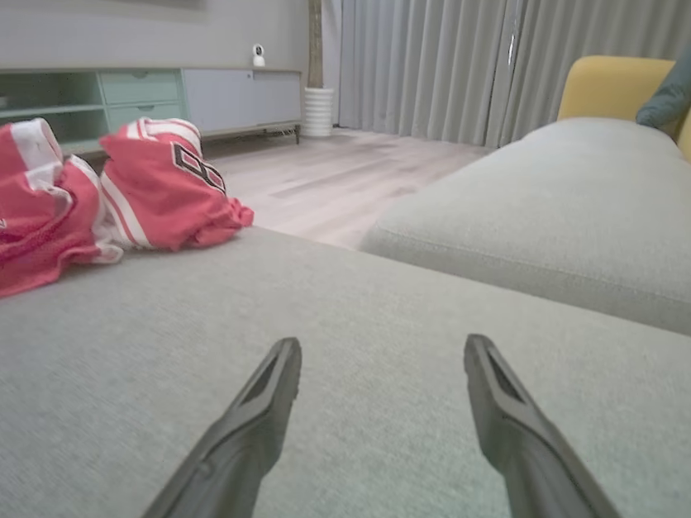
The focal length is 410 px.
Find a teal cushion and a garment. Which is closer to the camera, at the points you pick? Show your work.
Teal cushion: pixel (663, 111), depth ≈ 179.5 cm
Garment: pixel (174, 211), depth ≈ 34.8 cm
Depths: 34.8 < 179.5
Closer to the camera: garment
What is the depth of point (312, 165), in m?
2.460
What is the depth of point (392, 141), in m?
3.474
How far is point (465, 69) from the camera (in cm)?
331.7
